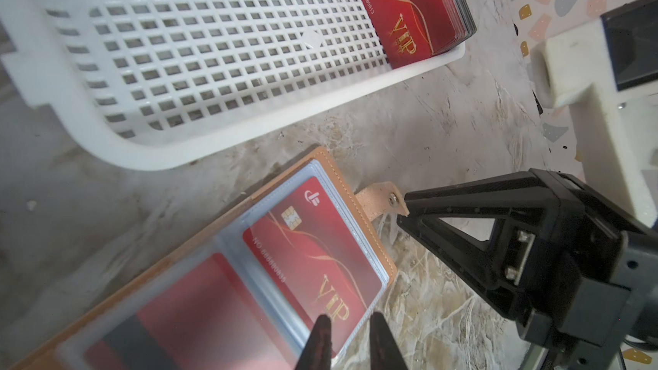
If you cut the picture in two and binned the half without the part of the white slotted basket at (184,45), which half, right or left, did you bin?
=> right
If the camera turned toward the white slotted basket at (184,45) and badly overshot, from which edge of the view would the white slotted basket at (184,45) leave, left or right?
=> right
